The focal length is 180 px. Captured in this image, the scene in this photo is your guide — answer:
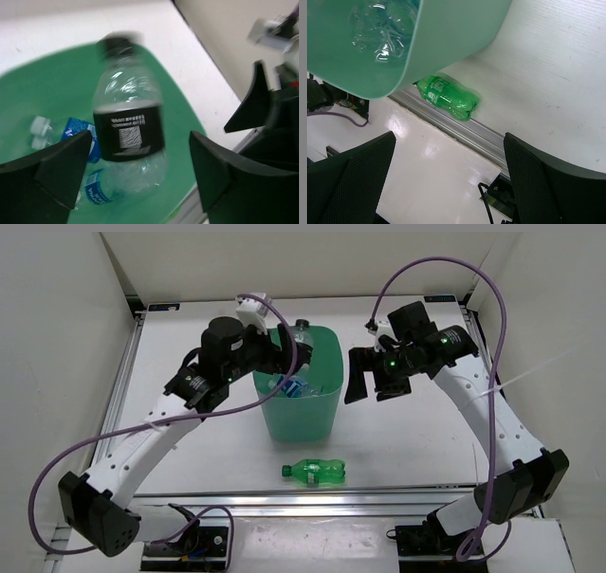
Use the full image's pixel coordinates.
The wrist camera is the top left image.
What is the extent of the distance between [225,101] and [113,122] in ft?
1.998

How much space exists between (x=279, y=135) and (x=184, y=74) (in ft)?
1.552

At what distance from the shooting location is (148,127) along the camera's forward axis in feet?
0.492

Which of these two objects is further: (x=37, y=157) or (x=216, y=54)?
(x=216, y=54)

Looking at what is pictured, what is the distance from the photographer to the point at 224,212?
0.082 metres

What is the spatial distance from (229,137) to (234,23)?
1.372 feet

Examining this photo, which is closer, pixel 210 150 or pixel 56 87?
pixel 210 150

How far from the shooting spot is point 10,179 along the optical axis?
0.211 feet

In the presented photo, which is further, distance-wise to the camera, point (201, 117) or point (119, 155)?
point (201, 117)

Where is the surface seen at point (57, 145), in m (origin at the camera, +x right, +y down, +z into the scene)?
(-0.053, 0.019, 0.108)

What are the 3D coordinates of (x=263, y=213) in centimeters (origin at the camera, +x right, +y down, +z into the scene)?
(3.8, 3.3, 5.9)

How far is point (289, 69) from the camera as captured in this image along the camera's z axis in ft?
0.652

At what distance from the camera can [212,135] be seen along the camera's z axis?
0.584m

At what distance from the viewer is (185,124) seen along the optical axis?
0.865 ft

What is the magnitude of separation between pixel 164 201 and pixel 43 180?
16.8 cm

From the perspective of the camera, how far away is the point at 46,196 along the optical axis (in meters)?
0.087

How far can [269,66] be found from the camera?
63.1cm

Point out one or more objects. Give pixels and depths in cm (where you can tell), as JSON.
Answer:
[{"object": "black-labelled bottle", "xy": [128, 119], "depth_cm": 14.4}, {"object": "white-capped bottle", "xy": [69, 134]}]
